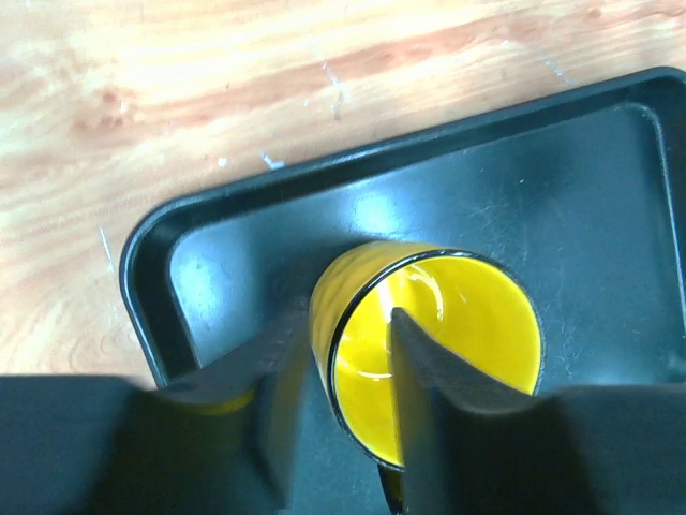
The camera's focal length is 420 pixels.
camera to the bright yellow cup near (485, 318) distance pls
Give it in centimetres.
I'd estimate 18.9 cm.
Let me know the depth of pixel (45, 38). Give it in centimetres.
Roughly 18.8 cm from the viewpoint.
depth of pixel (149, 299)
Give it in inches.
Around 7.7 in.
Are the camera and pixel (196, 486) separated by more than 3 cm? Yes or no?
Yes.
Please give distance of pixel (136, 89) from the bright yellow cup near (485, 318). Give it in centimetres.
Somewhere around 19.6 cm.
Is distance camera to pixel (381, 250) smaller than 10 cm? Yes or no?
No.
